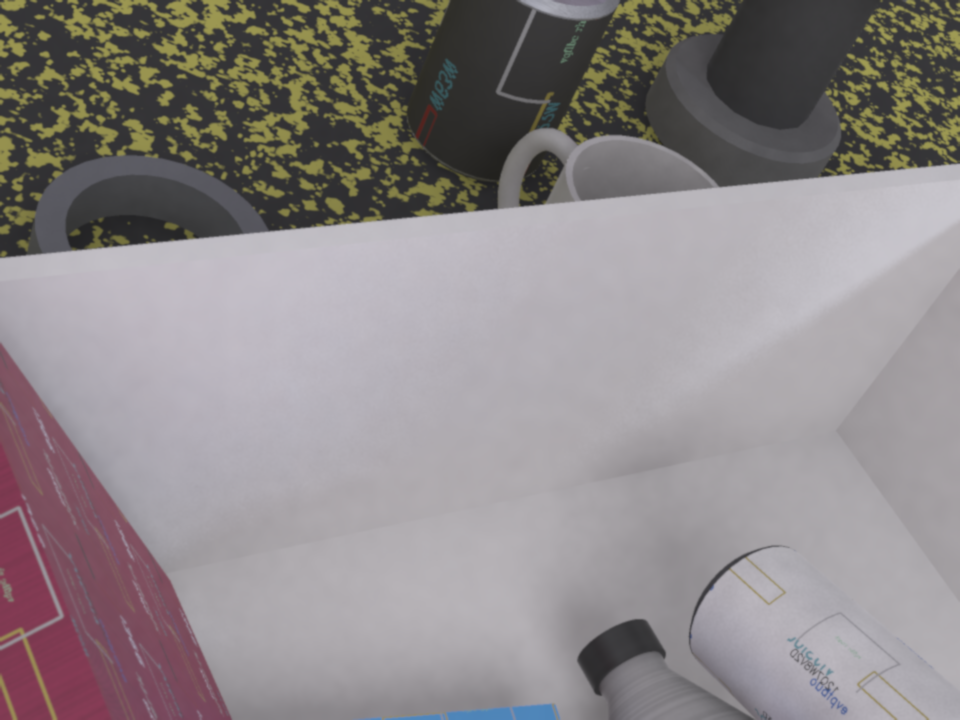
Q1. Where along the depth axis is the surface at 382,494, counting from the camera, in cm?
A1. 63.5 cm

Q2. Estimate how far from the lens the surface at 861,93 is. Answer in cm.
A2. 101.6 cm

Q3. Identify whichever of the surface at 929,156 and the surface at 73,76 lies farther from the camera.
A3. the surface at 929,156

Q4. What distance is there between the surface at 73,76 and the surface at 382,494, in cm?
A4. 27.8 cm

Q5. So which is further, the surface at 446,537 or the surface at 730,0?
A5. the surface at 730,0

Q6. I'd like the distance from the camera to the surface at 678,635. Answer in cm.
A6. 67.0 cm

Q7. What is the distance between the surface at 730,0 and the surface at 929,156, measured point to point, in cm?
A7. 15.8 cm

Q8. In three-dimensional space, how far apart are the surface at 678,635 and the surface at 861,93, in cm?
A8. 46.7 cm

